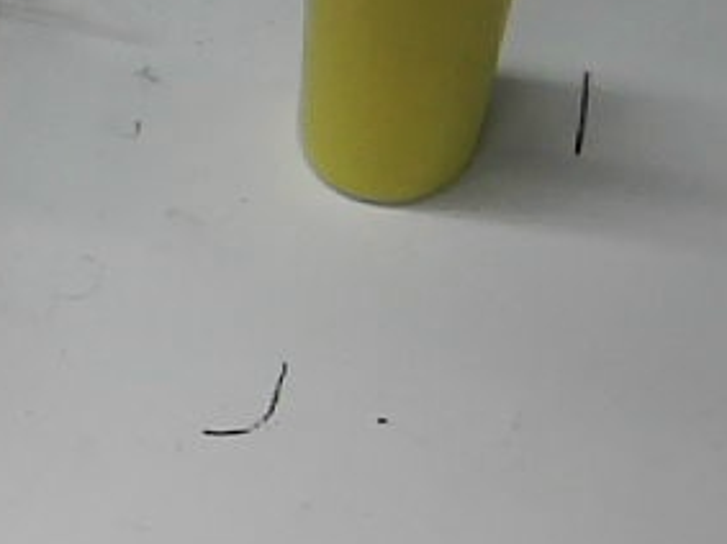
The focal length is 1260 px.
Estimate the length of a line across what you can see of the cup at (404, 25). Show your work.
Real size ≈ 5.7 cm
Endpoints: (308, 20), (503, 32)
Size in the image = √((503 - 308)² + (32 - 20)²) = 195 px
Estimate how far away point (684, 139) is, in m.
0.45
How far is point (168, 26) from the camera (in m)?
0.48
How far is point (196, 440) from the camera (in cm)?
39.9
